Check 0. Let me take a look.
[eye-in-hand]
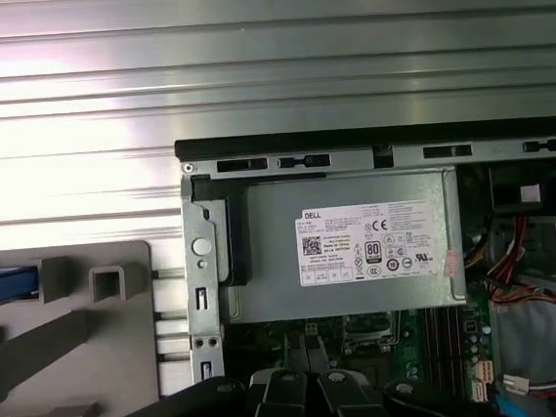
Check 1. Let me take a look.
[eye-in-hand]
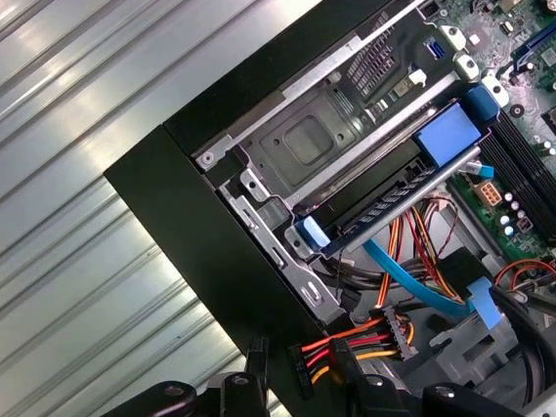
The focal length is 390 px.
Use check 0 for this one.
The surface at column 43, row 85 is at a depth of 37 centimetres.
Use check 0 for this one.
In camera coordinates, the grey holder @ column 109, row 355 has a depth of 36 centimetres.
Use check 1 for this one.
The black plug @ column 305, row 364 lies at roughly 17 centimetres from the camera.
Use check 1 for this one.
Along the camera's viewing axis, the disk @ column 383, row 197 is 20 centimetres out.
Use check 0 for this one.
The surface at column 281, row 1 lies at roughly 38 centimetres from the camera.
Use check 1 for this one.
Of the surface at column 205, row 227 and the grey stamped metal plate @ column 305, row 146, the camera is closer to the surface at column 205, row 227.
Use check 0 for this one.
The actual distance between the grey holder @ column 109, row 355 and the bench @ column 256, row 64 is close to 31 centimetres.
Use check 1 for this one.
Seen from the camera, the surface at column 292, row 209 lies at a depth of 20 centimetres.
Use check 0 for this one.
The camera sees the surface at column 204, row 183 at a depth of 20 centimetres.
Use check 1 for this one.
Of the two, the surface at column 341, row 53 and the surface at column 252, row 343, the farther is the surface at column 341, row 53.
